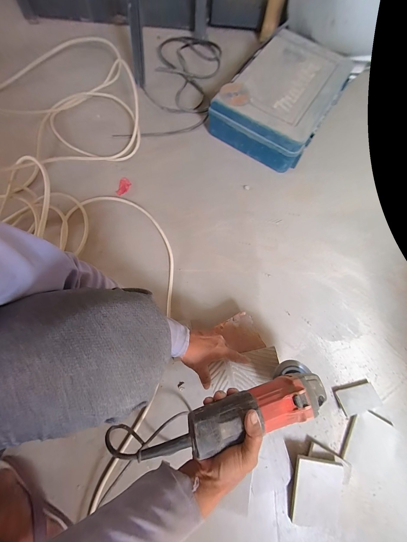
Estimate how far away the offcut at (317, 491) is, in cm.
43.8
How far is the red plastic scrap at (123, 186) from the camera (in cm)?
64.5
